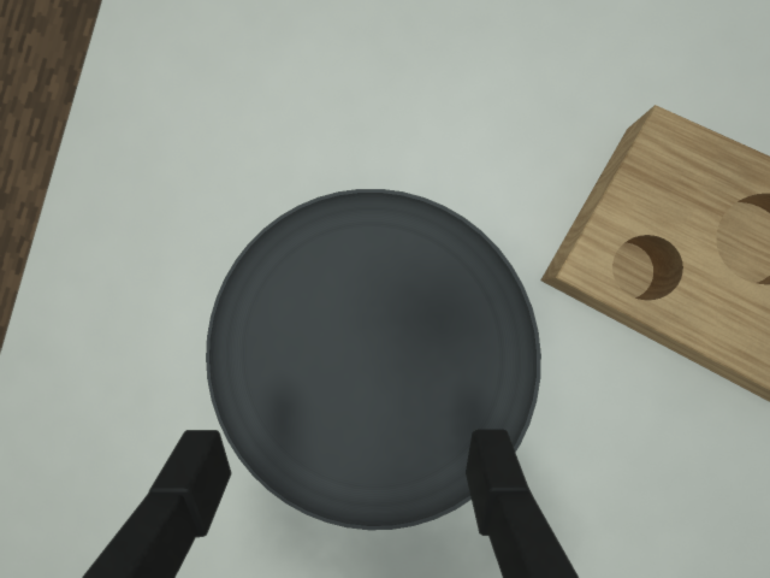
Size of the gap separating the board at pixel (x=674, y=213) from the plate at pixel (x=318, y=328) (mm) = 10 mm
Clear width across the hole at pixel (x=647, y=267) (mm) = 24 mm
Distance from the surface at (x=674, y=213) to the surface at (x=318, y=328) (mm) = 148 mm
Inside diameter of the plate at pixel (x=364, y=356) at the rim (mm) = 141 mm
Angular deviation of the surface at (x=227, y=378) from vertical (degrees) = 61°
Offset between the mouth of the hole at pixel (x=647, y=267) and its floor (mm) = 17 mm
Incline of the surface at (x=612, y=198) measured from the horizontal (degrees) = 0°
